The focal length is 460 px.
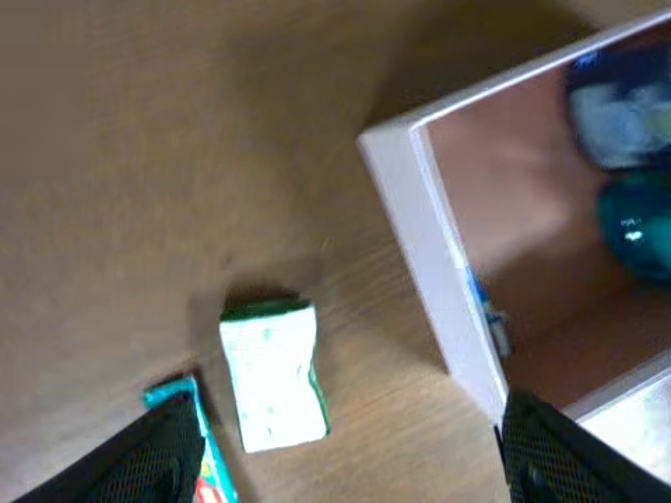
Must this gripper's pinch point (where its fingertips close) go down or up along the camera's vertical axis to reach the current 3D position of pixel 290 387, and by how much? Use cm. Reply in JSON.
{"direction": "down", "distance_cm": 4.8}

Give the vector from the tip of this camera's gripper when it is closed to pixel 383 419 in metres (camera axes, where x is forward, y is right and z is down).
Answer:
(0.232, 0.032, 0.088)

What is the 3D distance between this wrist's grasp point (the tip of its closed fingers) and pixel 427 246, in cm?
16.3

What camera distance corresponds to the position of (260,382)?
269 mm

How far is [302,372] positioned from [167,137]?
0.518 feet

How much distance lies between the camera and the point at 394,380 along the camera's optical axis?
322 mm

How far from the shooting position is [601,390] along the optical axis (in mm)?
264

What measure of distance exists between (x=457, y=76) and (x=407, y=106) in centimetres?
3.9

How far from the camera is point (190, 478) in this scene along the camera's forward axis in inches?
3.57

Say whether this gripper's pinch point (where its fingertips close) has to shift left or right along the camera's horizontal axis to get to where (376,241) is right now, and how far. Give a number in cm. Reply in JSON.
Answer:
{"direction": "right", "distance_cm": 2.4}

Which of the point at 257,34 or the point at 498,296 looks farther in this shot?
the point at 498,296

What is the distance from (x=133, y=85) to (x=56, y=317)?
0.141 metres

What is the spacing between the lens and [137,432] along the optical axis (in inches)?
2.95

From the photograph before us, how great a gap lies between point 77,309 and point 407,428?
9.23 inches

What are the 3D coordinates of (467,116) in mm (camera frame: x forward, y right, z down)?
(290, 86, -87)

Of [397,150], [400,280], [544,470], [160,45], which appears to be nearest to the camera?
[544,470]

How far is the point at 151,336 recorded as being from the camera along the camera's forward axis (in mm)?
283

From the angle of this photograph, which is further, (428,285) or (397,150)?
(428,285)

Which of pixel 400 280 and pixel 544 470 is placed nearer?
pixel 544 470

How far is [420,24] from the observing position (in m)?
0.276

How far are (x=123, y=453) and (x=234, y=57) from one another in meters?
0.239

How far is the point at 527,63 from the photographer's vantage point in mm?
294

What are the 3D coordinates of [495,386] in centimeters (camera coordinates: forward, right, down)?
(24.0, 8.6, 7.2)

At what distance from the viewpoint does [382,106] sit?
282 millimetres

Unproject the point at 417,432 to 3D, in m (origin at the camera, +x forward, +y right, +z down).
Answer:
(0.335, 0.061, 0.135)

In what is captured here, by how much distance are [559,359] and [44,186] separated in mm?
337

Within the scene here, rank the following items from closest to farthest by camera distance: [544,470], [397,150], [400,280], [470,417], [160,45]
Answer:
[544,470]
[397,150]
[160,45]
[400,280]
[470,417]
